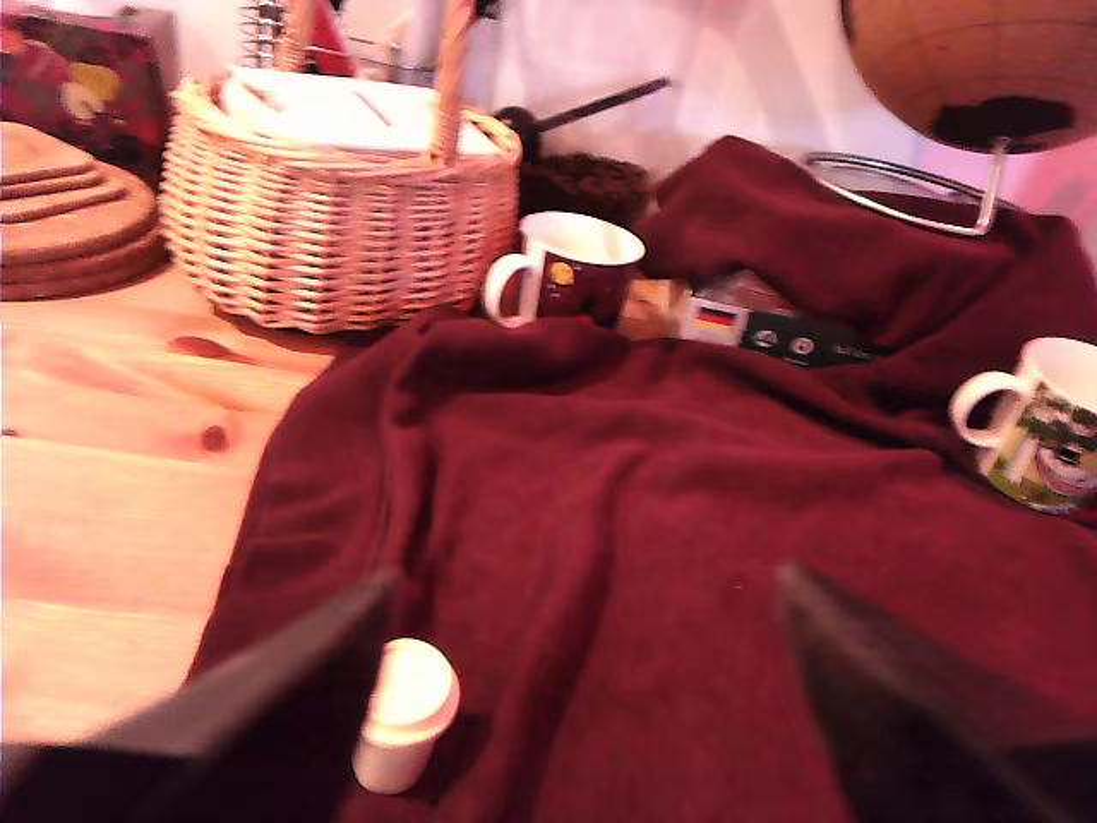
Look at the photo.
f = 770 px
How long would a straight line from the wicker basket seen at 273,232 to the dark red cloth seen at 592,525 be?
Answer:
24.3cm
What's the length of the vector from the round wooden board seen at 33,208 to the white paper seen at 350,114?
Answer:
20.4cm
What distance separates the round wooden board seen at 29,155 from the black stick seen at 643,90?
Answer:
47.7cm
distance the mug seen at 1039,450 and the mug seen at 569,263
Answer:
30.3cm
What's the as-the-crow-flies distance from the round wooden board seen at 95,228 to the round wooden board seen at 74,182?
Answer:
5.7cm
